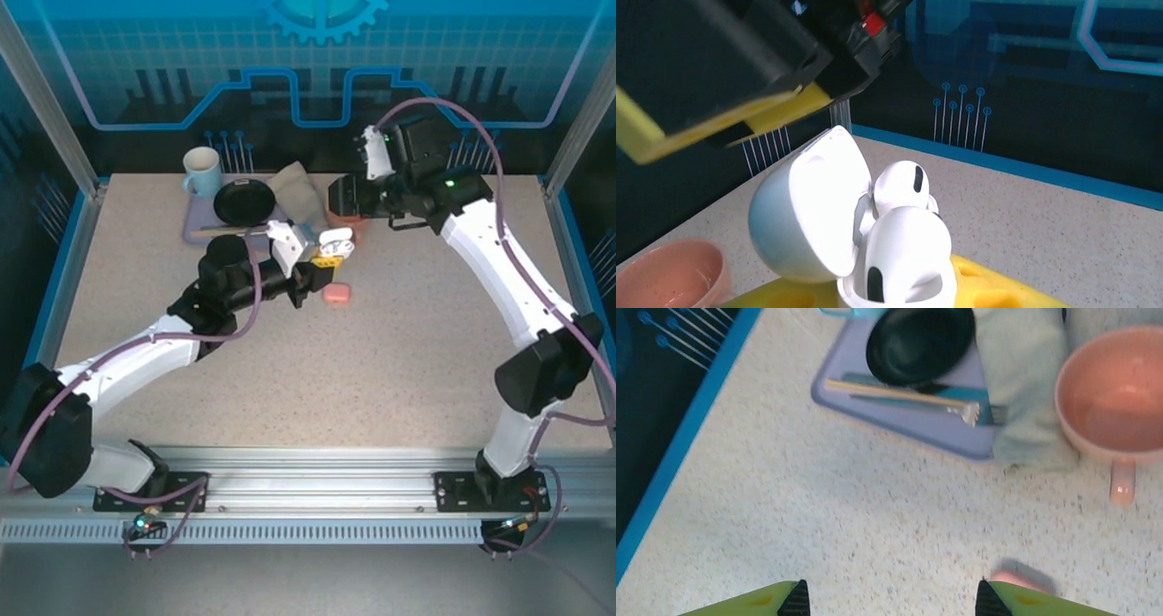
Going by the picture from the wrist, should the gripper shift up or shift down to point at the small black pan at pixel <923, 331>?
It's up.
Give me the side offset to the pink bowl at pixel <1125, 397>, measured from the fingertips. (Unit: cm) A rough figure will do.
Approximately 23 centimetres right.
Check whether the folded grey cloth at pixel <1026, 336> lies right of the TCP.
Yes.
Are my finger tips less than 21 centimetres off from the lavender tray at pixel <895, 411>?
No.
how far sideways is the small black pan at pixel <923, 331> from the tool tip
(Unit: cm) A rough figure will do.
5 centimetres right to line up with the small black pan at pixel <923, 331>.
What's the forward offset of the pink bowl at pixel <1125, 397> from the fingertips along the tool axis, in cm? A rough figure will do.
28 centimetres.
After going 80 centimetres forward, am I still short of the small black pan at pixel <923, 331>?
No.
